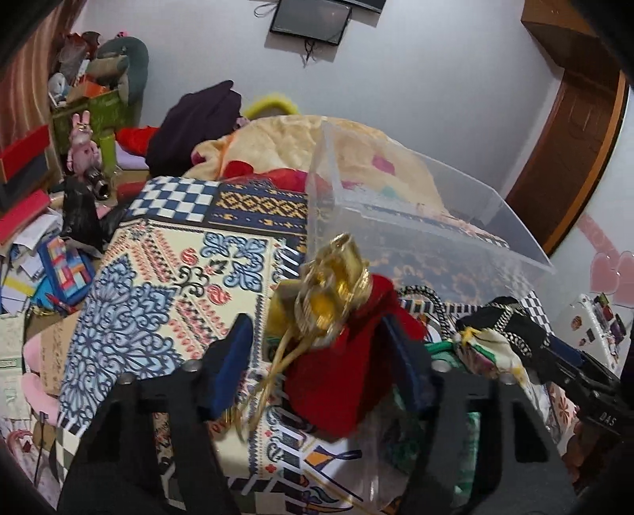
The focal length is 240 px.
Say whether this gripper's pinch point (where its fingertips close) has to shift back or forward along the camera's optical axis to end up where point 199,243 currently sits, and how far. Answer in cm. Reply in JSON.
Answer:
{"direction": "forward", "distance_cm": 4.3}

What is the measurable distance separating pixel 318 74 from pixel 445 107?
2.984 feet

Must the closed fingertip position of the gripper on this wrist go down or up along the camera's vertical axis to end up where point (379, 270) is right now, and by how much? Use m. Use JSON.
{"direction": "up", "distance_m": 0.025}

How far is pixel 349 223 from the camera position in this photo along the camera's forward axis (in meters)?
0.121

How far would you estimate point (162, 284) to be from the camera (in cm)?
14.1

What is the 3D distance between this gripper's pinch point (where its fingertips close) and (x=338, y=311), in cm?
5.6

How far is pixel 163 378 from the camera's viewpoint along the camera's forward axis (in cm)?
6.3

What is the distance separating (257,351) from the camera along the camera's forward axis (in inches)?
5.17

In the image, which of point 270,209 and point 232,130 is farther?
point 232,130

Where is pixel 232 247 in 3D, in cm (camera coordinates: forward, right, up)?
(18.1, -6.6, 0.6)

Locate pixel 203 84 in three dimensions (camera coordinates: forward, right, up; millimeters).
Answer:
(1082, -687, 1038)

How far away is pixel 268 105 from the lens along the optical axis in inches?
48.82

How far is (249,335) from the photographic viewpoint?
0.341ft

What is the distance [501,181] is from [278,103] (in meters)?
2.062

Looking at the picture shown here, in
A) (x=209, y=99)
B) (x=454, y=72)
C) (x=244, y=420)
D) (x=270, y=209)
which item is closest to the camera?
(x=244, y=420)

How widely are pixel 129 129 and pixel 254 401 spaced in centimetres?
110.4

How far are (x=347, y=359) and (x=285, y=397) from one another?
4.5 centimetres

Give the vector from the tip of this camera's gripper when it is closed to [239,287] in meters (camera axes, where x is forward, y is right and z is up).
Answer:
(0.028, -0.053, 0.013)

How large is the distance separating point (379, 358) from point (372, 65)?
1.599m

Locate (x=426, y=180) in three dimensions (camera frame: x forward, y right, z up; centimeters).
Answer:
(26.9, 13.5, 9.2)

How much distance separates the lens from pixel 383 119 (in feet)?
4.536

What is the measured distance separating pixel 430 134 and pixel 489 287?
5.576ft

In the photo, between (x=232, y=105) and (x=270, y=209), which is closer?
(x=270, y=209)

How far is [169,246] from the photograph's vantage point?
16.4 cm

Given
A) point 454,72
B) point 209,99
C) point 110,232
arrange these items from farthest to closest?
point 454,72 → point 209,99 → point 110,232

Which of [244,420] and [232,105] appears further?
[232,105]

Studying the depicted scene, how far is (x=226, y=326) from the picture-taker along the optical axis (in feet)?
0.446
